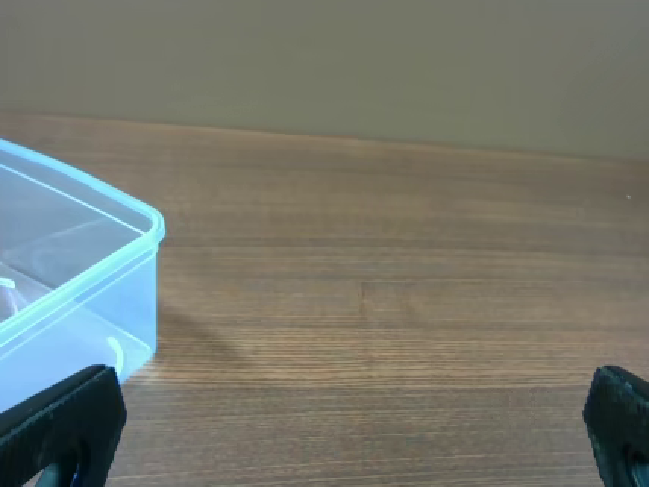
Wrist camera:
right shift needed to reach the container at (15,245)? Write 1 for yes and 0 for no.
0
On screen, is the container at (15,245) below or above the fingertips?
above
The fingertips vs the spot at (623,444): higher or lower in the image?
higher
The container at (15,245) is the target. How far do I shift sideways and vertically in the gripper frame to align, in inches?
left: 9.4, then down: 3.8
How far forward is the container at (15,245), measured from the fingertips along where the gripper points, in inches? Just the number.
8.9
